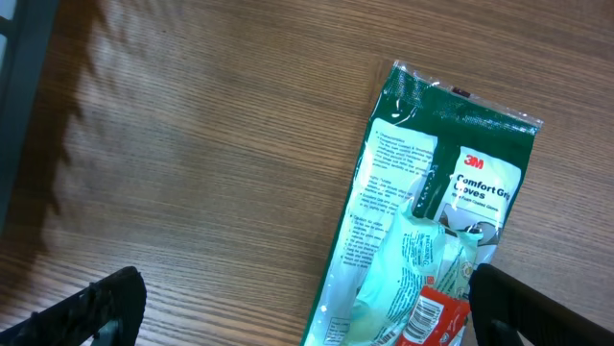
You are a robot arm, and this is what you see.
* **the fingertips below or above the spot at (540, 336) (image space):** Above.
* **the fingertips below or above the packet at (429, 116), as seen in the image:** Below.
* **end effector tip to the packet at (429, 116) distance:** 0.194 meters.
